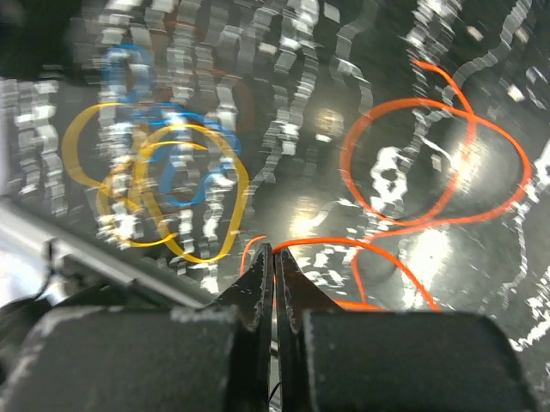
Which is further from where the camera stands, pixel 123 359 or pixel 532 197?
pixel 532 197

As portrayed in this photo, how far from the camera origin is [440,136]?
0.810 feet

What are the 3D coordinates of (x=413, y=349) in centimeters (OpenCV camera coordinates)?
(1.3, 1.3, 3.2)

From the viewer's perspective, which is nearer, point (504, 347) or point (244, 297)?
point (504, 347)

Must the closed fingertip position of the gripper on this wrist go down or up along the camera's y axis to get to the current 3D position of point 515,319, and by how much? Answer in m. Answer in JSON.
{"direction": "down", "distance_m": 0.065}

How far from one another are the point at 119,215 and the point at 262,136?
0.747 feet

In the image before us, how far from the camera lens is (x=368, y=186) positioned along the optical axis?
10.96 inches

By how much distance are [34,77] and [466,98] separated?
438 mm

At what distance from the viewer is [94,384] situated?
0.098 feet

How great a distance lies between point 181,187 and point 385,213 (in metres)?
0.21

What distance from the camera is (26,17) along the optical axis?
0.998 feet

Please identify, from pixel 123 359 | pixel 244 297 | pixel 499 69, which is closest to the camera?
pixel 123 359

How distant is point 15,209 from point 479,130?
626 mm

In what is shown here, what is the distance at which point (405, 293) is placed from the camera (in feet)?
0.94

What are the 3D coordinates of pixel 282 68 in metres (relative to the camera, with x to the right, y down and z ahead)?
(0.003, -0.121, 0.286)

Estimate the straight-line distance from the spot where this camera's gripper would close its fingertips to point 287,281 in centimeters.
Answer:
5.0

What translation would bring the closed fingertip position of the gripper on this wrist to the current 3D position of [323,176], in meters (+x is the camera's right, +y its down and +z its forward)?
(0.041, -0.048, 0.144)

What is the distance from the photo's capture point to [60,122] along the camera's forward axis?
1.393 feet

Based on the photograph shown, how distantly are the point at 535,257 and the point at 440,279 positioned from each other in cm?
6.6

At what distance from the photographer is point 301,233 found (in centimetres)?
31.5

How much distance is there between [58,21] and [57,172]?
8.05 inches

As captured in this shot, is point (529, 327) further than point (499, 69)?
Yes

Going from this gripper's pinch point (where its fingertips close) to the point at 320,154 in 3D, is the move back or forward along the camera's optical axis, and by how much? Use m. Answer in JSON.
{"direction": "forward", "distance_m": 0.140}

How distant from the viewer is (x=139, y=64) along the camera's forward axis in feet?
1.15

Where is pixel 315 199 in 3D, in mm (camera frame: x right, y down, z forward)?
(33, -9, 301)

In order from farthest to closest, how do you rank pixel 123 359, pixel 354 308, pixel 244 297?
pixel 354 308, pixel 244 297, pixel 123 359

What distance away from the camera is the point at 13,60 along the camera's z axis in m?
0.34
